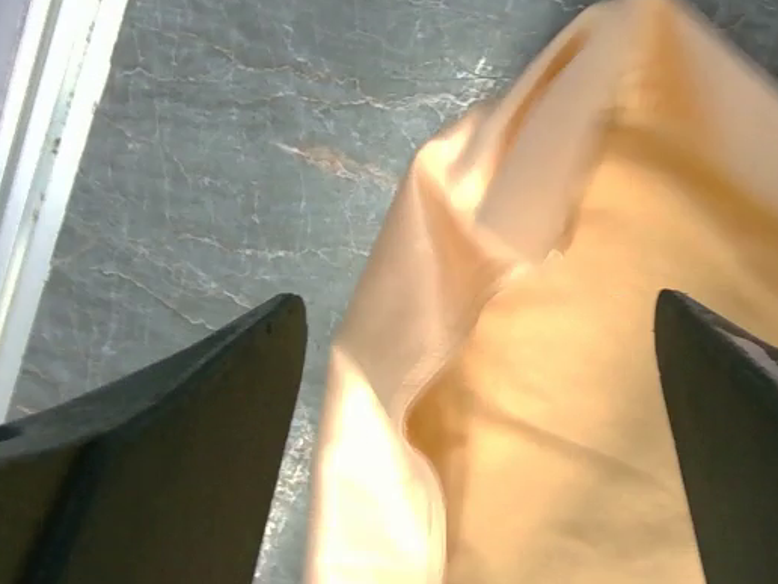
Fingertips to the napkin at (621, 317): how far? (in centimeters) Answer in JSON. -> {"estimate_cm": 14.4}
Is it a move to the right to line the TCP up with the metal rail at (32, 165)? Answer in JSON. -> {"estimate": false}
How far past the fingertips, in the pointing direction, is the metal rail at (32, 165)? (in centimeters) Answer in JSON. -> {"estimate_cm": 14.5}
